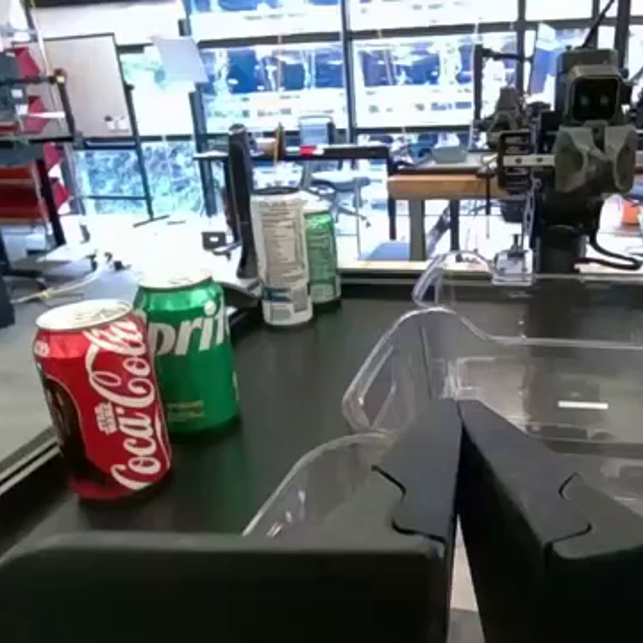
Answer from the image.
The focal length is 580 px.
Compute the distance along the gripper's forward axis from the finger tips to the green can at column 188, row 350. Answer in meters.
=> 0.290m.
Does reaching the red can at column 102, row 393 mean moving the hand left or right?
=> Left.
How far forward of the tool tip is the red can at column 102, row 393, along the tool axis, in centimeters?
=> 21.7cm.
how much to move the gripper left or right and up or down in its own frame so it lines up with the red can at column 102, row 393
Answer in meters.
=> 0.195m left; 0.102m down.
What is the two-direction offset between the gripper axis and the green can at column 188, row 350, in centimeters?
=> 16.9cm left; 10.3cm down.
